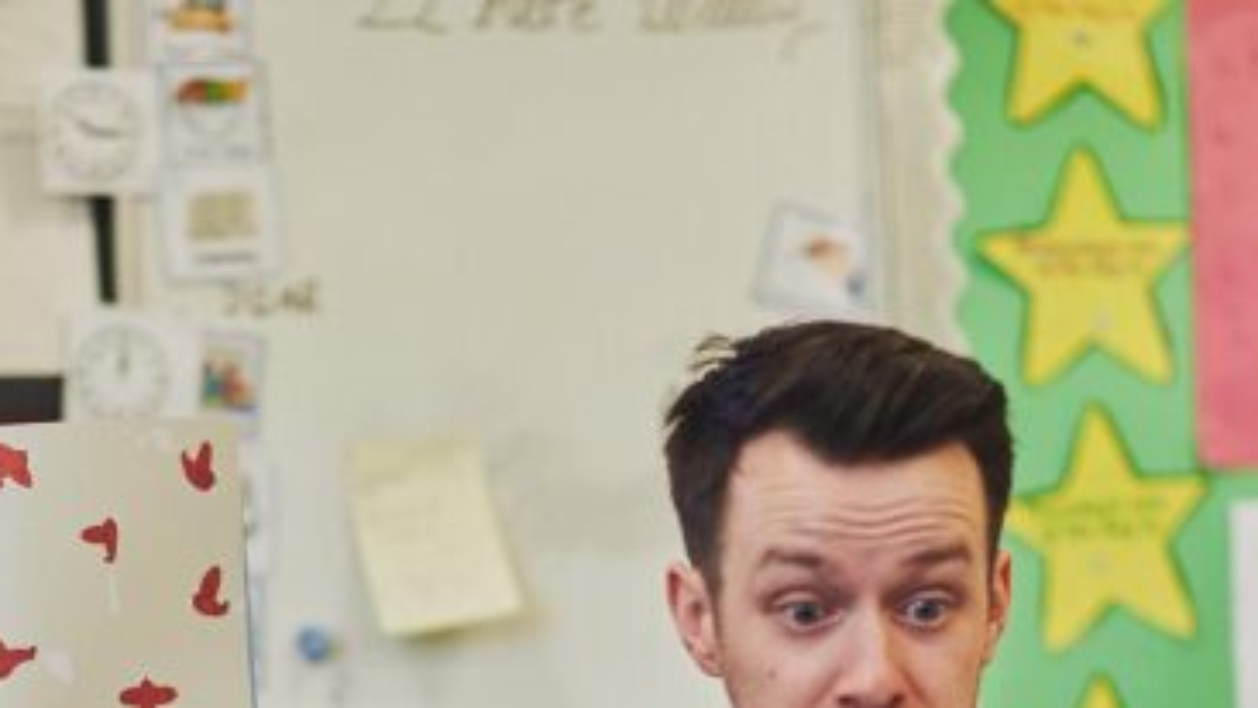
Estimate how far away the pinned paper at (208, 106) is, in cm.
522.3
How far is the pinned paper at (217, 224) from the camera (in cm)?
522.0
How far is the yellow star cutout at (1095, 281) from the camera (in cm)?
547.5
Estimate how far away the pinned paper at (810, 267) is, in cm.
538.4
